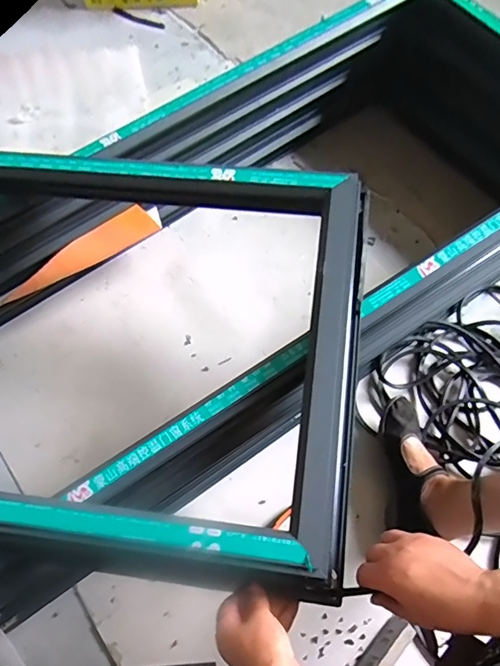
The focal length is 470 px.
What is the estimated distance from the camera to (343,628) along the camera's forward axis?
26.53 inches

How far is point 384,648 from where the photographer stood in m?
0.64

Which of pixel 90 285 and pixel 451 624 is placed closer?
pixel 451 624

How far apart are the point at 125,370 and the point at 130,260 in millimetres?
265

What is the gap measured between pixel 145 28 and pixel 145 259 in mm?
752

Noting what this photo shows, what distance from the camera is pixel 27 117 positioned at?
1290 mm

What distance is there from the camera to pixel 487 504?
2.006 ft

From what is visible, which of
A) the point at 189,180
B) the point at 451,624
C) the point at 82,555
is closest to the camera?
the point at 451,624

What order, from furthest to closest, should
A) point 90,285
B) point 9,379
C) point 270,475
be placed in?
point 90,285
point 9,379
point 270,475

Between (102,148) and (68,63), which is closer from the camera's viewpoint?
(102,148)

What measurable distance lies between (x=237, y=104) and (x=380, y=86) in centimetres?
35.7

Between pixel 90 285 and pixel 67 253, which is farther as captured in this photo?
pixel 90 285

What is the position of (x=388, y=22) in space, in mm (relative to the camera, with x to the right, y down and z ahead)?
(265, -575, 1075)

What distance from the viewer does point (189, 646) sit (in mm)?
657

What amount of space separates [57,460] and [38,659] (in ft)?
1.09

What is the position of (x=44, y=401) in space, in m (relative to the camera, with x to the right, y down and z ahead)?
(-0.402, 0.144, 0.897)

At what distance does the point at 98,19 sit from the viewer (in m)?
1.50

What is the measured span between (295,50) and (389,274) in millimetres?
444

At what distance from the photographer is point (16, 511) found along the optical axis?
0.47 meters

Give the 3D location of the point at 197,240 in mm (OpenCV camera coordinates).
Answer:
(-118, -182, 1091)

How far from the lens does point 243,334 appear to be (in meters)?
0.96

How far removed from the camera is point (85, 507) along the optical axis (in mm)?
468

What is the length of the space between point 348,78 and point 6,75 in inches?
33.66
